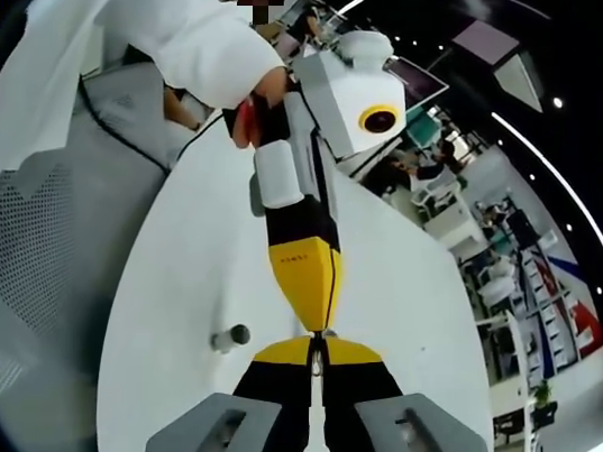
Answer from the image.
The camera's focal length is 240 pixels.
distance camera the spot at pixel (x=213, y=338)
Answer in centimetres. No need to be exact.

23 centimetres.

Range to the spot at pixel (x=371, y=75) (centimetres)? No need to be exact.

12 centimetres.

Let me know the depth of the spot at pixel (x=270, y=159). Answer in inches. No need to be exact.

4 inches.

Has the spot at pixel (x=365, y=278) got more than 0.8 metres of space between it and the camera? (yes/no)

No.

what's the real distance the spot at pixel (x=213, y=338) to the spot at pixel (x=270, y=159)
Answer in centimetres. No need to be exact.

21 centimetres.

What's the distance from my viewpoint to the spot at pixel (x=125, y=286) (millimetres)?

198 millimetres.

